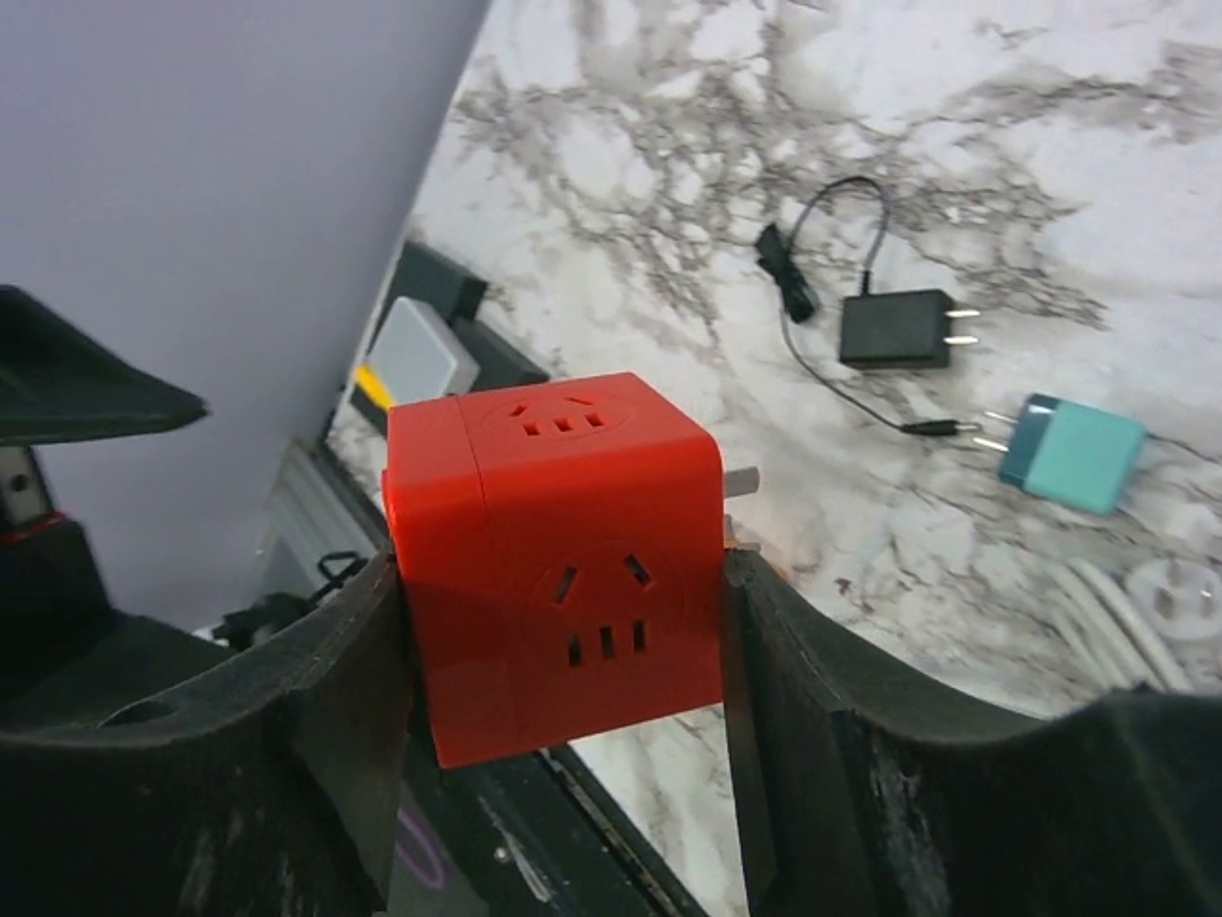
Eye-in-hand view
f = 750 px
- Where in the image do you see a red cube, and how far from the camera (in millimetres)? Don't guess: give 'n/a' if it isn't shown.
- (556, 518), 126 mm
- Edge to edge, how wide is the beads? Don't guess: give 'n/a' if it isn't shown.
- n/a
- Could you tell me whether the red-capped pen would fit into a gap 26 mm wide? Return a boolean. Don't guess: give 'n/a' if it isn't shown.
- n/a
